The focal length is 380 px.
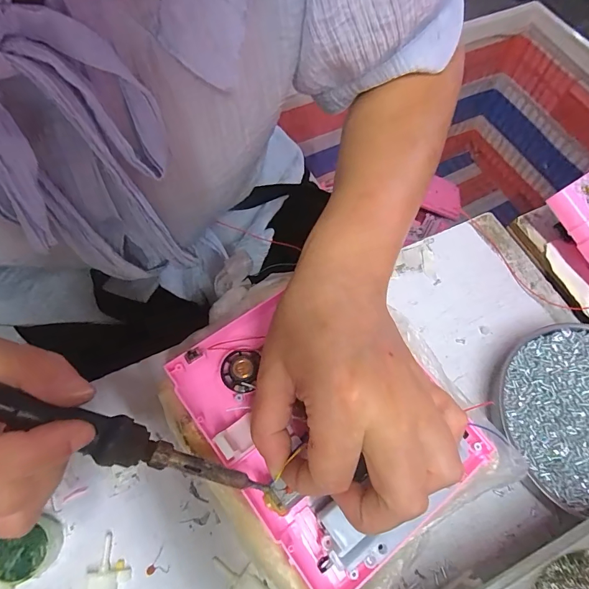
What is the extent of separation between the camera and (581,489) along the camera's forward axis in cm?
22.8

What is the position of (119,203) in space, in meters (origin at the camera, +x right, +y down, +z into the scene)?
(-0.102, -0.052, 0.234)

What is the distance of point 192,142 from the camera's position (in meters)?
0.23

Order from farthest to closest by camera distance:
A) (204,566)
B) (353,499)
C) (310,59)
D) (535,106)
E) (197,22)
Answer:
(535,106)
(310,59)
(204,566)
(197,22)
(353,499)

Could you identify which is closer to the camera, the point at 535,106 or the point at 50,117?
the point at 50,117

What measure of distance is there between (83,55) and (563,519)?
1.217 feet

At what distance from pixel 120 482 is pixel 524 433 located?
10.81 inches

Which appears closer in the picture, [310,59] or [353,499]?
[353,499]

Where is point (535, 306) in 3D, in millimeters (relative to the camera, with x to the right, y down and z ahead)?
(203, 12, 308)

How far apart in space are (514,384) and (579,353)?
56 mm

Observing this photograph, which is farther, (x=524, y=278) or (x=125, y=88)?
(x=524, y=278)

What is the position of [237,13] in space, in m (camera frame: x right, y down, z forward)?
(-0.028, -0.139, 0.203)

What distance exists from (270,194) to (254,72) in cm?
18.2

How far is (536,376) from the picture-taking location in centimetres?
26.9

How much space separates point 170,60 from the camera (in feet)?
0.65

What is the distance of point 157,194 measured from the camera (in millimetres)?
246

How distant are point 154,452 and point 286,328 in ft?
0.28

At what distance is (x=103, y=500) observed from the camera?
0.24 m

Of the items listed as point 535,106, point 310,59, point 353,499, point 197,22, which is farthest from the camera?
point 535,106

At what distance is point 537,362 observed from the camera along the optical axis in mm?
272

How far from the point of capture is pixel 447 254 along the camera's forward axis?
33.1cm

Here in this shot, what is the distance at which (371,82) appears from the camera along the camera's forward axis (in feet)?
0.92

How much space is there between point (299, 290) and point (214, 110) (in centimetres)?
11.9
